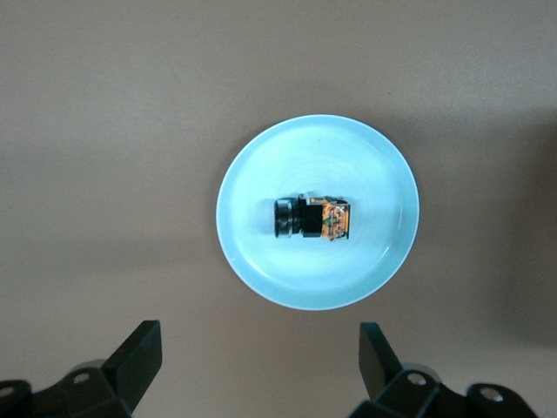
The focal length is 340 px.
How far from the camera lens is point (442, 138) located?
31.1 centimetres

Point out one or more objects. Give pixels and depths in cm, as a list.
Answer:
- orange switch (315,219): 29.6 cm
- light blue plate (262,174): 31.2 cm

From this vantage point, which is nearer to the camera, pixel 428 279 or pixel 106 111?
pixel 106 111

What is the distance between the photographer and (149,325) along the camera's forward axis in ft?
0.468

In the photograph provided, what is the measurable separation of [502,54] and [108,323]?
0.462 meters

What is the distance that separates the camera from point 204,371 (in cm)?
37.4

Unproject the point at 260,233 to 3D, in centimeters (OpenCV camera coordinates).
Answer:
(-2.0, 2.0, 32.7)

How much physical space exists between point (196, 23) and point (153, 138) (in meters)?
0.106

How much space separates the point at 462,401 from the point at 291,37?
283 millimetres

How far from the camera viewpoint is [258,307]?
35.5cm

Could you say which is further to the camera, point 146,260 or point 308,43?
point 146,260

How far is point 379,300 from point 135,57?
1.079ft

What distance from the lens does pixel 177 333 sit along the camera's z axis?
0.361m

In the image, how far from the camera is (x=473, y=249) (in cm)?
34.0

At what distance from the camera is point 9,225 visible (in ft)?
1.074

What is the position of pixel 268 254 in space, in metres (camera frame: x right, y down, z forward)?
(-0.013, 0.041, 0.333)

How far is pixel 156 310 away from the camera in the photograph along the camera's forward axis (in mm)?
354
